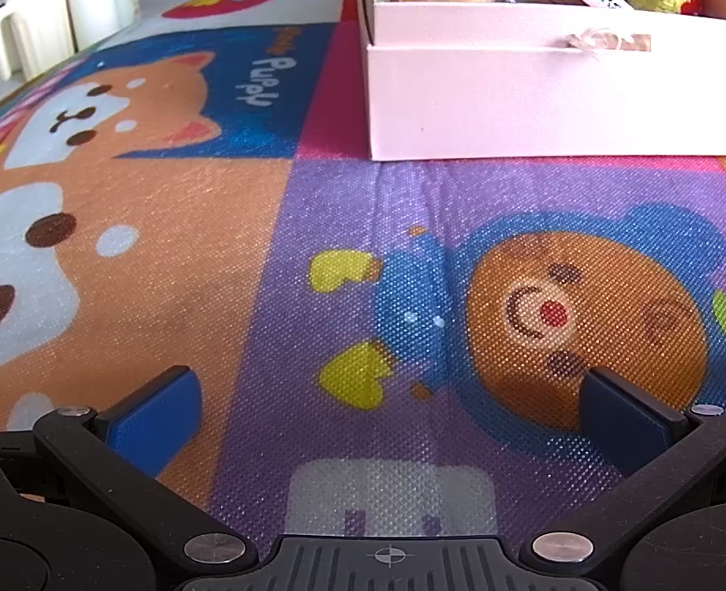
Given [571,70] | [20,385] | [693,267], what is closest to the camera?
[20,385]

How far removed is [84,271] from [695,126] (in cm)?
25.6

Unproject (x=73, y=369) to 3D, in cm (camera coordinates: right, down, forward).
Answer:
(-8.6, 2.3, 16.1)

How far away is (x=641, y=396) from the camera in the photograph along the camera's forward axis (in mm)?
110

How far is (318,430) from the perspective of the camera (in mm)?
148

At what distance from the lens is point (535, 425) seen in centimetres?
14.6

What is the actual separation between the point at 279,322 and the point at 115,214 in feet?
0.30

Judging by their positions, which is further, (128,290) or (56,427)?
(128,290)

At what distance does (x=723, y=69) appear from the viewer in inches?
8.05

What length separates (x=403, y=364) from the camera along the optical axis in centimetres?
16.2

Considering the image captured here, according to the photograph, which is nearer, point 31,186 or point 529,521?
point 529,521

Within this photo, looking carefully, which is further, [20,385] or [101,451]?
[20,385]

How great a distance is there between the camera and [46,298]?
182 millimetres

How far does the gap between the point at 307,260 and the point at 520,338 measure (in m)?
0.07

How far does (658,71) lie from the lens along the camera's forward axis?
207mm

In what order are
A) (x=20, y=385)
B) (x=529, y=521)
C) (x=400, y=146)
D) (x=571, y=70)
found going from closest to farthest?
(x=529, y=521), (x=20, y=385), (x=571, y=70), (x=400, y=146)

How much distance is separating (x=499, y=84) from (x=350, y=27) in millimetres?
180

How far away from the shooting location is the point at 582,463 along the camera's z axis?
0.14 m

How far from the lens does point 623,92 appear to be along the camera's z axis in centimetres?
21.4

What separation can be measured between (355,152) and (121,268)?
4.23 inches

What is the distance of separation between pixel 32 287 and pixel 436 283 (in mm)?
140

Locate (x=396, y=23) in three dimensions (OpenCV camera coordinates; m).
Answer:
(0.011, -0.097, 0.197)

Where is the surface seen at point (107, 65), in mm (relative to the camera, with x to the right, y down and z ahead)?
(-172, -148, 346)
